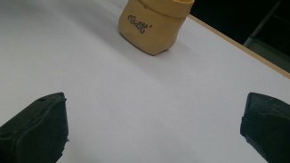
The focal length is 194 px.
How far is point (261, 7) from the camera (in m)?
1.390
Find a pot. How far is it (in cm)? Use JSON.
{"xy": [155, 21], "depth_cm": 23.5}
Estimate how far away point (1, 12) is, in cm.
23.3
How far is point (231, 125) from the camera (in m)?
0.209
